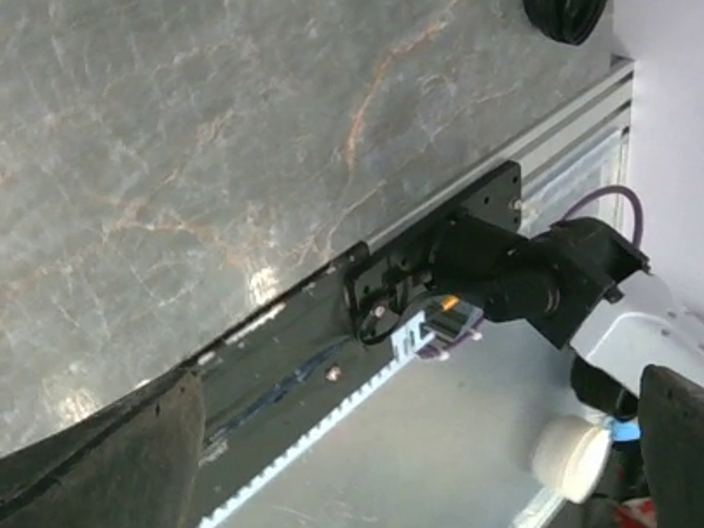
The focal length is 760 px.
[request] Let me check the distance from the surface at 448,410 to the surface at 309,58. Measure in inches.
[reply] 14.7 inches
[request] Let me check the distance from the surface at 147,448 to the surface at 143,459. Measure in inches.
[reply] 0.1 inches
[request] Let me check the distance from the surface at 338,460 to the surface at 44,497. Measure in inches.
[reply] 20.1 inches
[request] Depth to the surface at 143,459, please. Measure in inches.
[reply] That's 4.7 inches.
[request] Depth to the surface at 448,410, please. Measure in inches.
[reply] It's roughly 27.1 inches from the lens.
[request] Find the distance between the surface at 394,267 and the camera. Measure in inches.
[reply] 21.5 inches or so.
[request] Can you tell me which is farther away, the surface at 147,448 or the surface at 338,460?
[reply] The surface at 338,460 is further.
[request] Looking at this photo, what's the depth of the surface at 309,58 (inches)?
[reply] It's about 17.2 inches away.
